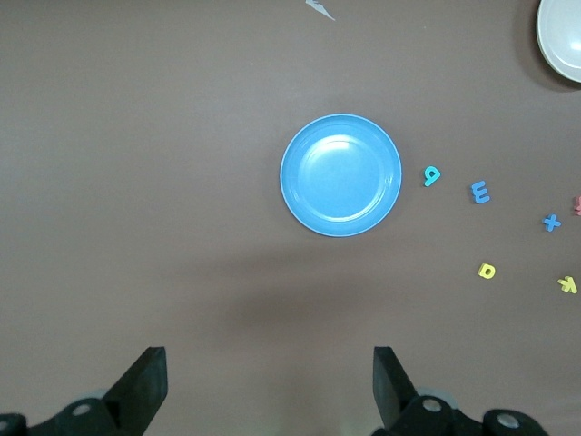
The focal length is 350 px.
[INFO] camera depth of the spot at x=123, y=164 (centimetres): 58
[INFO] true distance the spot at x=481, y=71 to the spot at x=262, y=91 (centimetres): 36
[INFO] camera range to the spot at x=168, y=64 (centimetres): 56
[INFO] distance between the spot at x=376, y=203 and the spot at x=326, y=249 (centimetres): 11
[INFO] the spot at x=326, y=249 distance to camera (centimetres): 61
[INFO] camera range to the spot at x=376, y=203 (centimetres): 59
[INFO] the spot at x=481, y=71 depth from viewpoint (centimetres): 57
